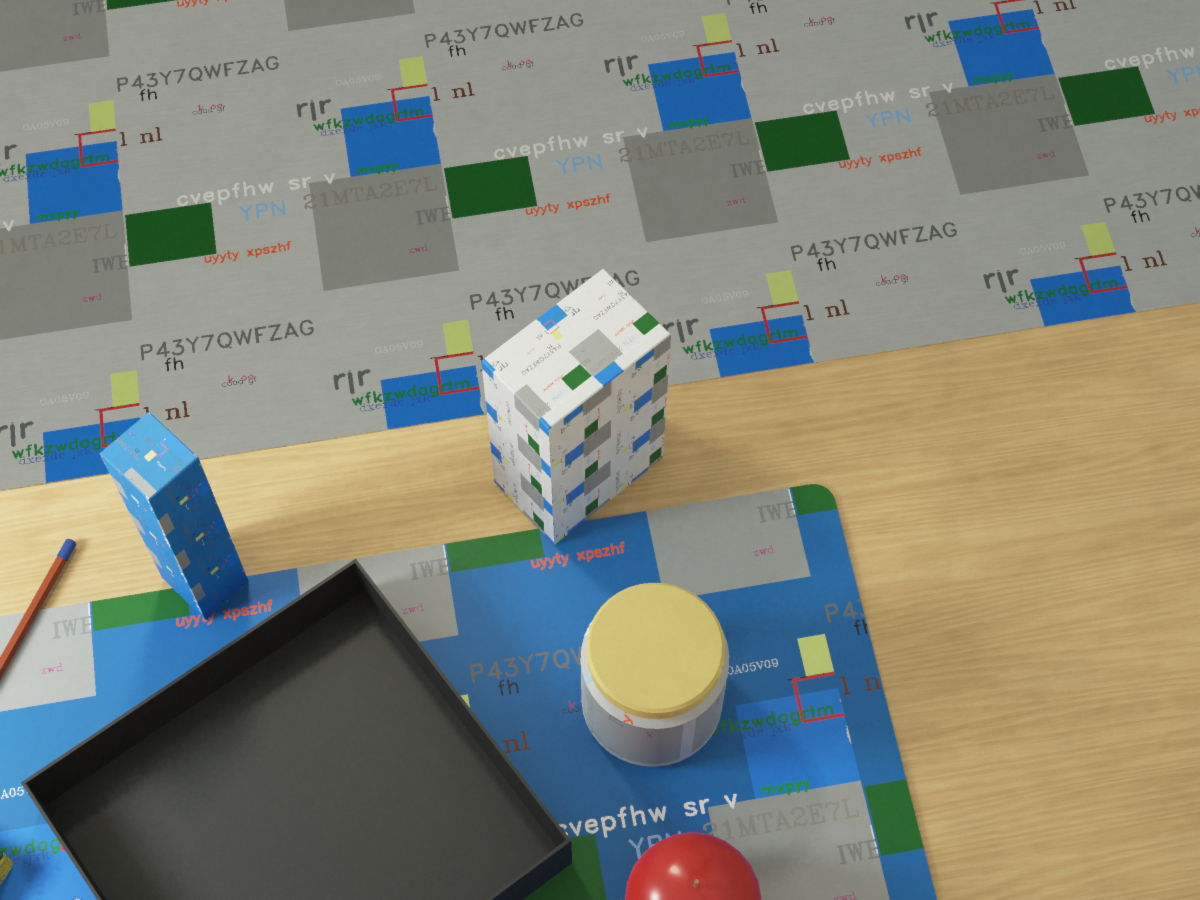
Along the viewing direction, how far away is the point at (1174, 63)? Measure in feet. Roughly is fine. Around 8 feet.
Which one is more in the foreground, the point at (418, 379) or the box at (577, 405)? The box at (577, 405).
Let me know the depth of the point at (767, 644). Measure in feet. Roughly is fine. Its depth is about 4 feet.
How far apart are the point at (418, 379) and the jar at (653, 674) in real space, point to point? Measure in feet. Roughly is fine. Somewhere around 4 feet.
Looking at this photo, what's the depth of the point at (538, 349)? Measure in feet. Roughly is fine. I'd say 4 feet.
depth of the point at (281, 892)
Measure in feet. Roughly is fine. About 4 feet from the camera.
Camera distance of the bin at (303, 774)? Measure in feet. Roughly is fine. 4 feet or so.
